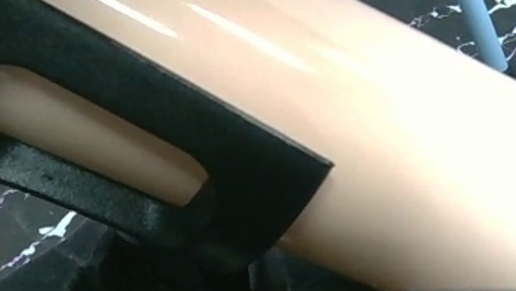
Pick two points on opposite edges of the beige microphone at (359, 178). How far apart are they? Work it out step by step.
Real span ≈ 3.1 cm
Endpoints: (317, 263), (430, 39)
Apparent span = √((430 − 317)² + (263 − 39)²) = 251 px
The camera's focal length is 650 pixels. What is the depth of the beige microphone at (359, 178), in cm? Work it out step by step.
Distance from the camera = focal length × real span ÷ apparent span = 650 × 3.1 ÷ 251 = 8.0 cm
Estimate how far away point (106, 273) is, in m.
0.102
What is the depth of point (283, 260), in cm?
9.9
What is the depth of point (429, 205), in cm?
7.5
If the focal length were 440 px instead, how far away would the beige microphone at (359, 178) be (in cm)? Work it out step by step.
Distance from the camera = focal length × real span ÷ apparent span = 440 × 3.1 ÷ 251 = 5.4 cm
